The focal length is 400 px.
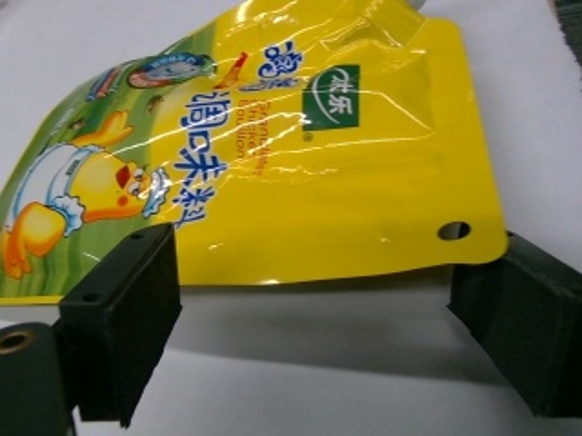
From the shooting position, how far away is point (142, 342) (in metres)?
0.077

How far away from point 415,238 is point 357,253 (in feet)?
0.046

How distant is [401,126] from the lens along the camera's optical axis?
12.9 centimetres

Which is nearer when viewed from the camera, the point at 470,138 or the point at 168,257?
the point at 168,257

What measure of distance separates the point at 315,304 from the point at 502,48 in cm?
14.2

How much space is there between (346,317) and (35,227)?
139 mm

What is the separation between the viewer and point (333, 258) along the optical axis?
0.324ft

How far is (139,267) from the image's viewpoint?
78 mm

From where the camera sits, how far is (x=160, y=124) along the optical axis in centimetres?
17.1

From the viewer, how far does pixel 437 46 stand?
16.2cm

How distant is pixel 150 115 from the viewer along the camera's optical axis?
17.8cm

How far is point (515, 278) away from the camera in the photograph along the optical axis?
76mm

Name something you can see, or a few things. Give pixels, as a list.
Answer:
- pouch (288, 153)

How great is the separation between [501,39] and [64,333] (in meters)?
0.202

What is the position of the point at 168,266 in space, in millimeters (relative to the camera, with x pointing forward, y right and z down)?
(91, -28, 11)

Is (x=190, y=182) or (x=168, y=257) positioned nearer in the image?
(x=168, y=257)

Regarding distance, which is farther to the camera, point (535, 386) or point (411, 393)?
point (411, 393)

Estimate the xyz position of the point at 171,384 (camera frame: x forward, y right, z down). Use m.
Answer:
(0.131, -0.040, 0.056)
